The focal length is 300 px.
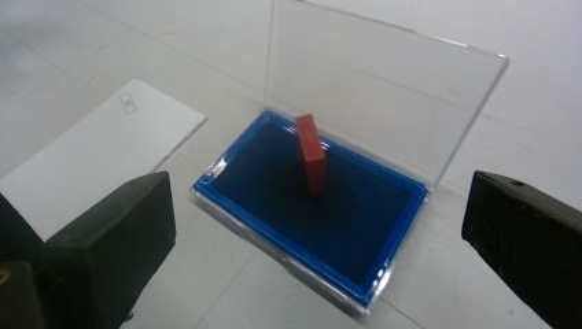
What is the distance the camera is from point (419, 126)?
0.625 feet

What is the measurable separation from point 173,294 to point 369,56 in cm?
18.9

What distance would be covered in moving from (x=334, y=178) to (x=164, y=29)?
28.5 centimetres

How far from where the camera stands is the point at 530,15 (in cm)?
29.2

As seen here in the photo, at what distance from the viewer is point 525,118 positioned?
22.4 cm

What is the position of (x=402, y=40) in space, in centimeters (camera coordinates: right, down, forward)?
(6.2, -6.9, 16.3)

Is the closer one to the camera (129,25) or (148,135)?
(148,135)

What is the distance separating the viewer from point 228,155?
8.43 inches

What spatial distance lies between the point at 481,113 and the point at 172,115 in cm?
25.7

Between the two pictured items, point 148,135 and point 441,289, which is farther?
point 148,135

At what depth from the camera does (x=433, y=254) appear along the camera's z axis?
178 mm

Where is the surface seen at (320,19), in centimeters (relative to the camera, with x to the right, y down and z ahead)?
(1.9, -9.1, 18.6)

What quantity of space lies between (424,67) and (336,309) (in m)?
0.14

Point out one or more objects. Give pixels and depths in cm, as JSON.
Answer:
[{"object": "blue ink pad case", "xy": [309, 211], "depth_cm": 18.5}, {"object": "red stamp", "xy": [312, 155], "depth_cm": 15.8}]

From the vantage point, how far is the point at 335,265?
0.17 meters

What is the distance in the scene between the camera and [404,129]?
0.654 ft

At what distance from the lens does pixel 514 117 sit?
226mm

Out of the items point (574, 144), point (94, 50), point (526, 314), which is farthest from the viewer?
point (94, 50)
